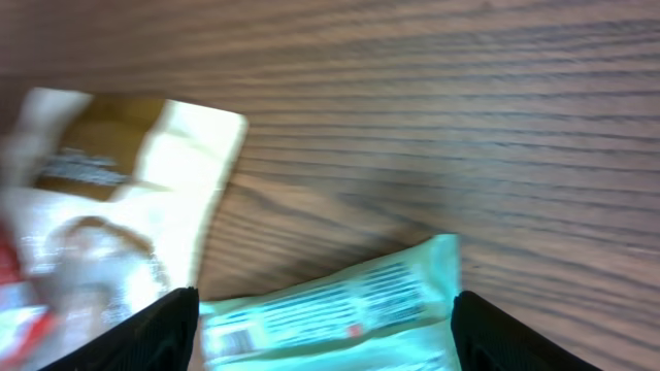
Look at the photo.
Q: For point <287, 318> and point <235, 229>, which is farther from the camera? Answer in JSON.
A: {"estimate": "point <235, 229>"}
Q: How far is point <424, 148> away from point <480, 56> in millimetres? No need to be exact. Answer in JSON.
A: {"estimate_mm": 50}
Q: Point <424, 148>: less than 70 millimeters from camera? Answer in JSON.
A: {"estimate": false}
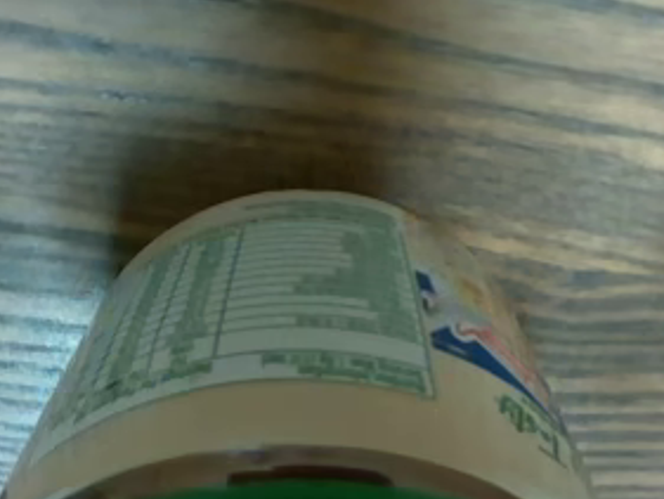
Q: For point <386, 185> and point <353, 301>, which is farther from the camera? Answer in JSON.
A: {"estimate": "point <386, 185>"}
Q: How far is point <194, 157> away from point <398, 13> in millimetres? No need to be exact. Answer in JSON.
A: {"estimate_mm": 35}
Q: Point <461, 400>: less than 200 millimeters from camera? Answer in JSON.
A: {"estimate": true}
